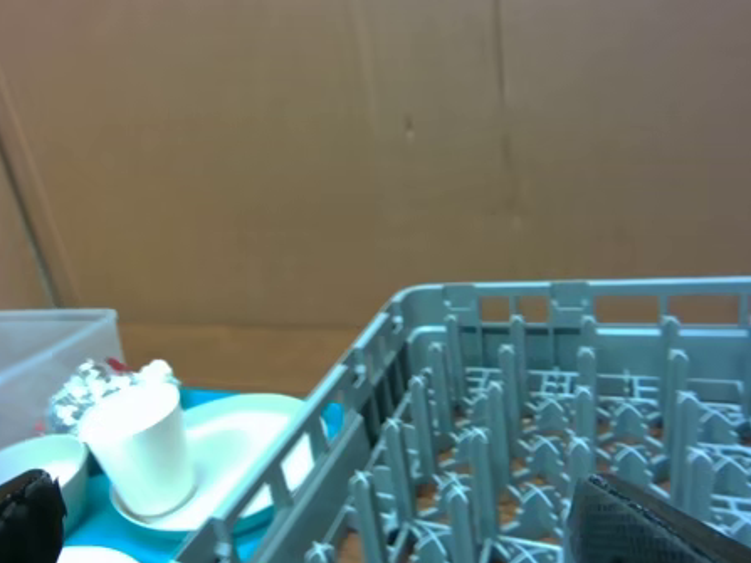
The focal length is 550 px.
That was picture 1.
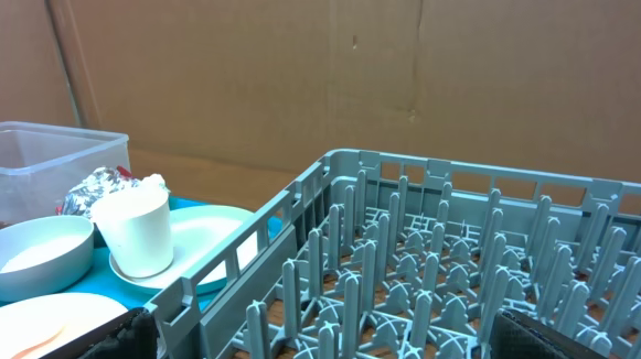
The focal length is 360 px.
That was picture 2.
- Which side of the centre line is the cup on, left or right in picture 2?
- left
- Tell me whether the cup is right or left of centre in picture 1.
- left
